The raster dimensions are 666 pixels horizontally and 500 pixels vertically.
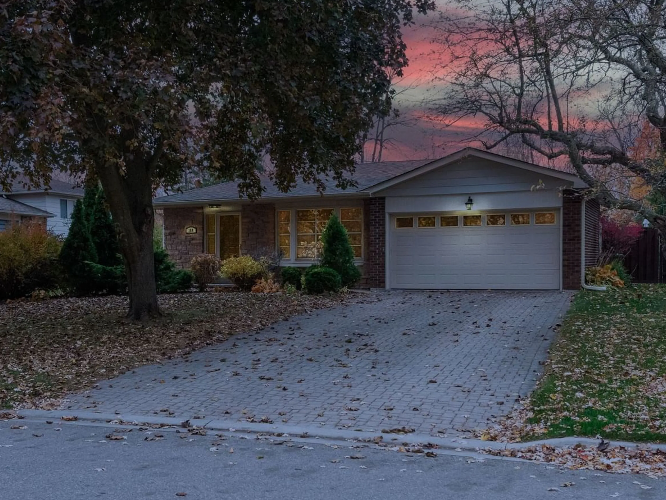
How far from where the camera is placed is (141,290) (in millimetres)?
12263

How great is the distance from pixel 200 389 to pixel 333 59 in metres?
5.91

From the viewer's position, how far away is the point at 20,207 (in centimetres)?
2980

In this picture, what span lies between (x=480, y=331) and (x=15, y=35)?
27.5 ft

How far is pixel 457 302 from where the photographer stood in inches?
618

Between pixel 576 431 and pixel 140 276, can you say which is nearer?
pixel 576 431

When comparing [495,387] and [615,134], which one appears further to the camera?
[615,134]

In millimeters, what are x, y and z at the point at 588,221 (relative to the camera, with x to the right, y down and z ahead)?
(6850, -772, 18170)

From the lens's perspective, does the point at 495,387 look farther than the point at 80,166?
No

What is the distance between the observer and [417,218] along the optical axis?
18655 millimetres

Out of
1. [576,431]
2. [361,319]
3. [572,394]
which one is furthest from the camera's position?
[361,319]

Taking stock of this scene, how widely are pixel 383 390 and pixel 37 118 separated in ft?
16.6

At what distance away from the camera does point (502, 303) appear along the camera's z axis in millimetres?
15206

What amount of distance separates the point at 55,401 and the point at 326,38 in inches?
268

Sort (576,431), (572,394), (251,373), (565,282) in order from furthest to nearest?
(565,282)
(251,373)
(572,394)
(576,431)

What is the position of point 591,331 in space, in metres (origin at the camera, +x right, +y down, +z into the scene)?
(4.22, 1.33, 11.07)

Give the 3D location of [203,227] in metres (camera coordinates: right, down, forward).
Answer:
(-4.07, -0.72, 21.00)

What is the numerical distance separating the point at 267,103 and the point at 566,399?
6.47m

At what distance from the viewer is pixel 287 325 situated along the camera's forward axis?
12674 mm

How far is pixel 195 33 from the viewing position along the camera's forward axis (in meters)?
10.2

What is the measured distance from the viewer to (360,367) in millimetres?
9099

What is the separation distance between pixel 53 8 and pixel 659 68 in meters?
8.69

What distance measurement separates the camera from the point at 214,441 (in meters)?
6.00
